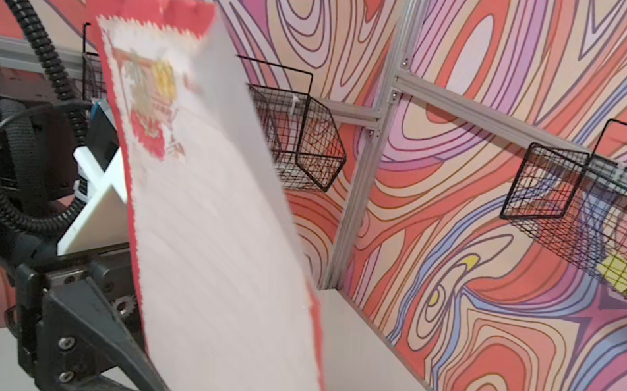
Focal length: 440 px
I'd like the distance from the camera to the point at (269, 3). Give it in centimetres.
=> 76.2 centimetres
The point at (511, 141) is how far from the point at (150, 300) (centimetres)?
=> 66.5 centimetres
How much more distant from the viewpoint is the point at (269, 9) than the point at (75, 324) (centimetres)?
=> 54.1 centimetres
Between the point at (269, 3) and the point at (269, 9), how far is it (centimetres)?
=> 0.8 centimetres
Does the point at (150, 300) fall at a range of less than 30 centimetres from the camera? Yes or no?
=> Yes
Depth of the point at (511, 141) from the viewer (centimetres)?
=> 69.8 centimetres
